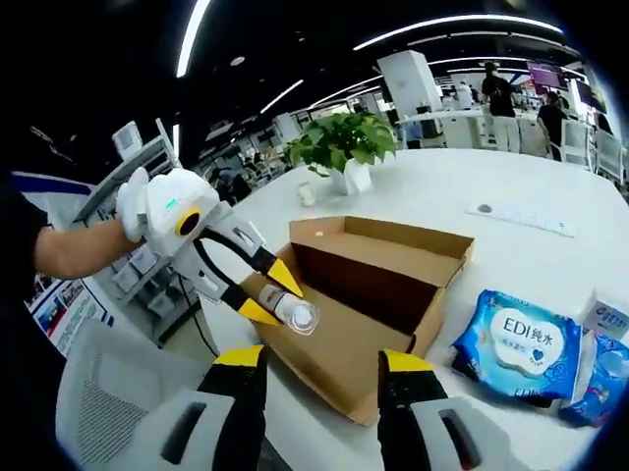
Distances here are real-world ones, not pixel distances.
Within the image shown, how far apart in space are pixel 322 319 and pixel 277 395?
0.474 ft

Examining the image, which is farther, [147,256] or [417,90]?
[417,90]

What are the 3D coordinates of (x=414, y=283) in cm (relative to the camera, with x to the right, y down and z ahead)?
(10.0, 3.3, 21.3)

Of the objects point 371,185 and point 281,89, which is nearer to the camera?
point 371,185

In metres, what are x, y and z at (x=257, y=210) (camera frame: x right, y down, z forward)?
(-0.364, -0.235, 1.090)

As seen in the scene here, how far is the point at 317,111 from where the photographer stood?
553.5 cm

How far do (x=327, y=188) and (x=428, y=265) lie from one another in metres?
0.678

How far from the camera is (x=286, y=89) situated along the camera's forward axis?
4213 mm

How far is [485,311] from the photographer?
0.613ft

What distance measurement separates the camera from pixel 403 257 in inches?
12.73

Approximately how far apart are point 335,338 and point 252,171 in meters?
6.184

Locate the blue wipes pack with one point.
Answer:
[516,344]

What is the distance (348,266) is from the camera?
294mm

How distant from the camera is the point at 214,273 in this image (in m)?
0.186

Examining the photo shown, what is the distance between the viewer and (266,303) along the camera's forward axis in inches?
8.59

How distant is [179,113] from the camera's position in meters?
2.610

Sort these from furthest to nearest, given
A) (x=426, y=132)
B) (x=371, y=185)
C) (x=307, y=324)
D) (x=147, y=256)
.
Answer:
1. (x=426, y=132)
2. (x=147, y=256)
3. (x=371, y=185)
4. (x=307, y=324)

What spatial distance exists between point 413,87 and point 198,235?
18.613 feet
